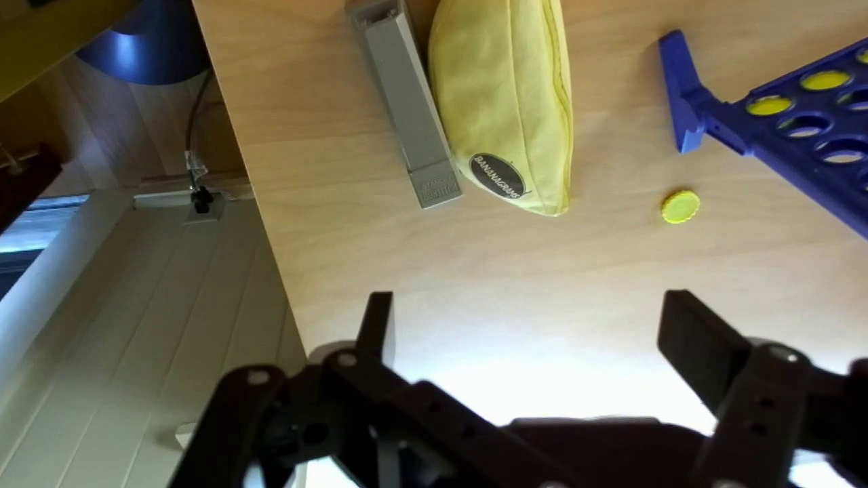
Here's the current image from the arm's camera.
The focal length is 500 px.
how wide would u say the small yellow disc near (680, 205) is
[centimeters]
3.4cm

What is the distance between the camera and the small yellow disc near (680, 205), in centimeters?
43.6cm

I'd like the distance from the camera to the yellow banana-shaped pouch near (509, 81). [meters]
0.305m

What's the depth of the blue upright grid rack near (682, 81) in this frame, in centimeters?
34.9cm

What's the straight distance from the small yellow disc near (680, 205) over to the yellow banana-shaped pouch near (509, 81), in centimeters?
22.3cm

